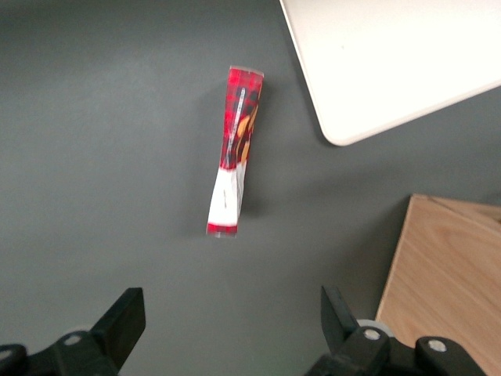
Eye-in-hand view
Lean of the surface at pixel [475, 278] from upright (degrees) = 2 degrees
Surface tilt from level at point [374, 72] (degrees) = 1 degree
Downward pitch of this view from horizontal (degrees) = 75 degrees
